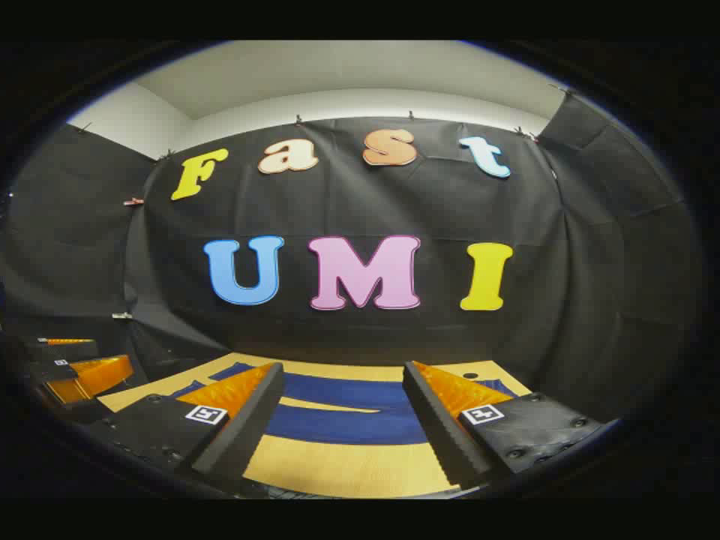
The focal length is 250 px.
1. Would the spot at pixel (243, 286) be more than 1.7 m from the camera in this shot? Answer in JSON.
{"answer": false}
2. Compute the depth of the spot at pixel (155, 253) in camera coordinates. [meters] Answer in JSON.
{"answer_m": 0.810}
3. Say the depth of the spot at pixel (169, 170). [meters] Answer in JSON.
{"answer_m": 0.785}
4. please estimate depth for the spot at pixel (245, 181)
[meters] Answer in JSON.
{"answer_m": 0.777}
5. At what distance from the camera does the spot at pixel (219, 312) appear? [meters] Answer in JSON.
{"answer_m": 0.802}
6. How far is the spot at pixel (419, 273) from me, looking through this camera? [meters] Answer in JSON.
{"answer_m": 0.755}
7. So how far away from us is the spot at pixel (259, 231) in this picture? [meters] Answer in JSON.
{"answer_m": 0.783}
